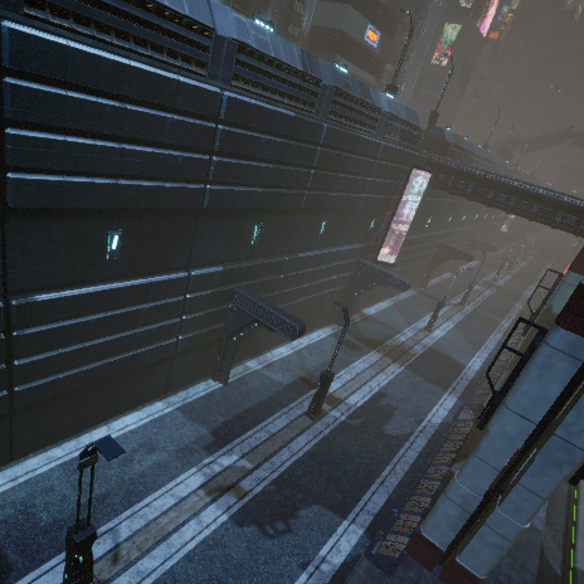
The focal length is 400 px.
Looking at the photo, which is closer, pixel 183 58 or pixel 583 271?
pixel 183 58

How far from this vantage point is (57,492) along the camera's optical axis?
11.6 meters

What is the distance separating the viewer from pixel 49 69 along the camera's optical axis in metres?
8.62

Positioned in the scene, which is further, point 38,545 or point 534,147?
point 534,147

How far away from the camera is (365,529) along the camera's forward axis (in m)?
13.7

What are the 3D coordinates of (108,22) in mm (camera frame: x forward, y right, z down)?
(9600, -4250, -6176)

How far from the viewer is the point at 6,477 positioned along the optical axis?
1161 centimetres

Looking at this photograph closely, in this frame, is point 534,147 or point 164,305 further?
point 534,147

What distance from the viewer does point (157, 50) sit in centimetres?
1101

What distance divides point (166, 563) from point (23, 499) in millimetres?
4699

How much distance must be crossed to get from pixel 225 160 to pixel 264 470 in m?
11.3

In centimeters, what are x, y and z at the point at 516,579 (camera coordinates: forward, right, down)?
(1366, 780, 1006)

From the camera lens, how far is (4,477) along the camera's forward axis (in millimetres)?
11593

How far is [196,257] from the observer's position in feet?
48.8

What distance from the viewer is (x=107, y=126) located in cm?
1008

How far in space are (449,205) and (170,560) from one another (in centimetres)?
3633

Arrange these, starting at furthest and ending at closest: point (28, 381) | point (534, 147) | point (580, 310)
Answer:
1. point (534, 147)
2. point (28, 381)
3. point (580, 310)

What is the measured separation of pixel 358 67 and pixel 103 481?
35021mm

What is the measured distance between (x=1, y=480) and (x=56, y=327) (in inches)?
203

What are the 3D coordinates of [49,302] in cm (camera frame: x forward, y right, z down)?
(1072, -663, 32)

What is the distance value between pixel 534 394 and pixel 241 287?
11182 millimetres

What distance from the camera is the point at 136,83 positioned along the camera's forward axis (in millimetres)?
10241

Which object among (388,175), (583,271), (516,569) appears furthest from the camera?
(388,175)
